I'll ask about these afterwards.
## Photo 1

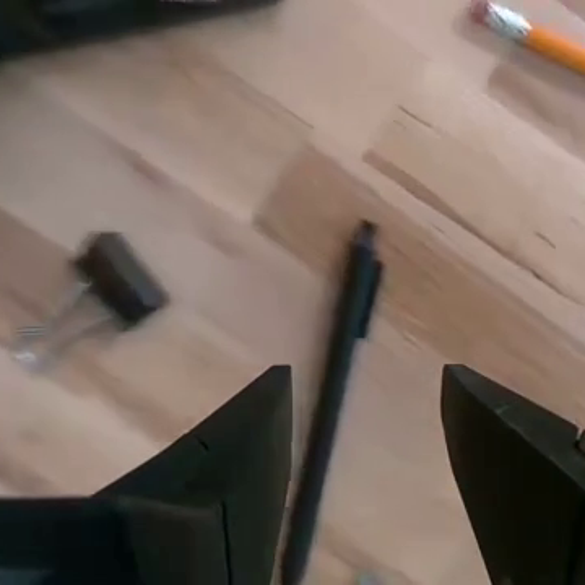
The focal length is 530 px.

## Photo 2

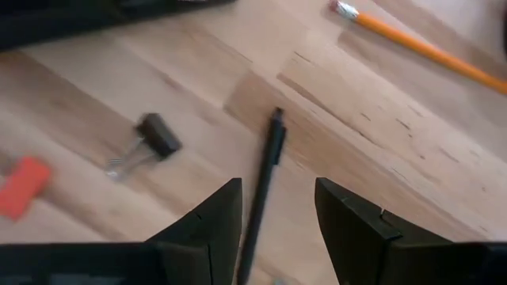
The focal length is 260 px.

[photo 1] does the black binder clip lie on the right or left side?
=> left
